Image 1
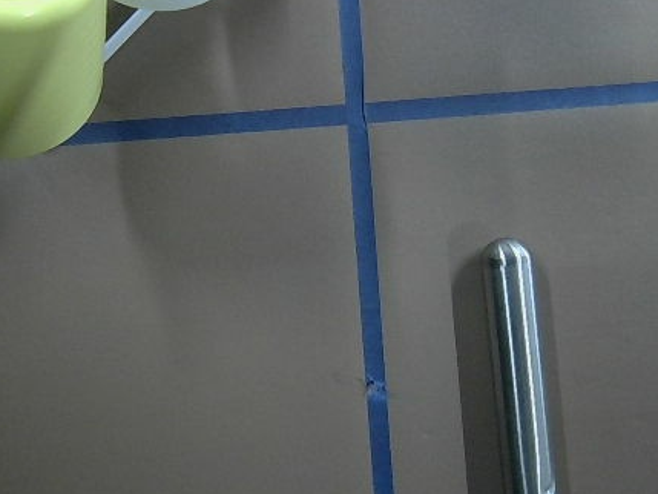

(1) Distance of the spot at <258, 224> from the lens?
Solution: About 33.9 cm.
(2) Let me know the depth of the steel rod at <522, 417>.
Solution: The camera is 33.8 cm from the steel rod at <522, 417>.
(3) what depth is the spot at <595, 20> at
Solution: It's 34.2 cm away.
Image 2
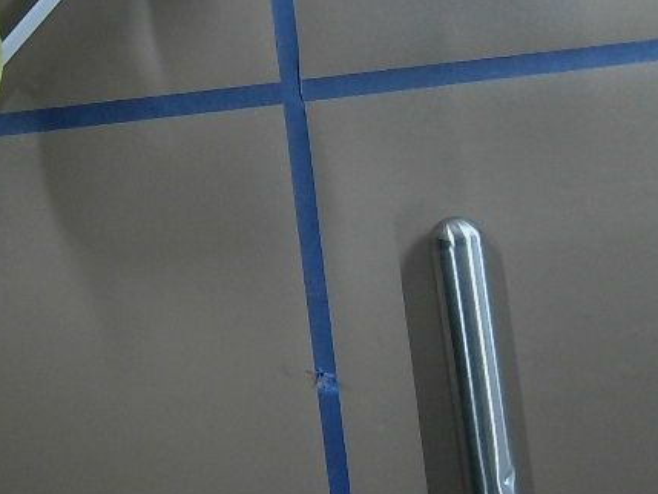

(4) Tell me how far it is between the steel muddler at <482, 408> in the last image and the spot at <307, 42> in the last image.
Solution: 18.1 cm
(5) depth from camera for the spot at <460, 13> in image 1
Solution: Roughly 33.8 cm from the viewpoint.
